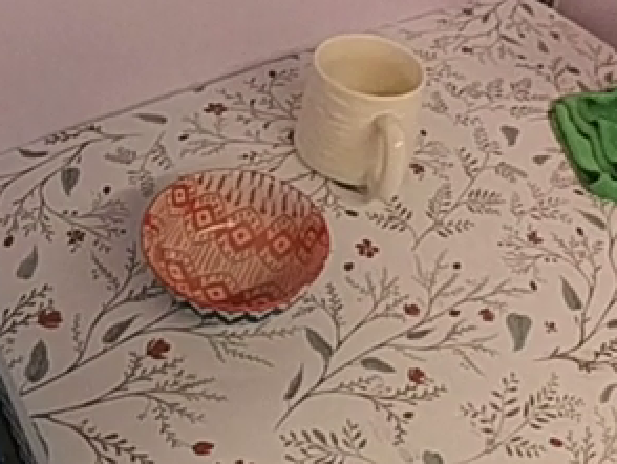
Give me the range from the camera to pixel (511, 127). Give it in centimeters. Number only. 66
What depth would a depth sensor at the camera report for pixel (3, 244)? Give it in centimeters. Number only. 48
Pixel (133, 301) is how far from the camera? Give it in centimeters. Number only. 46
70 centimeters: is pixel (55, 328) farther than that from the camera? True or false? False.
Pixel (49, 252) or pixel (437, 120), farther from camera? pixel (437, 120)
How far is pixel (561, 171) from me, looking through this camera? Give it in centimeters. Number only. 62
How far would I have to move to get from pixel (133, 301) to pixel (55, 328) in a straight line? Give it in centimeters. Number only. 5
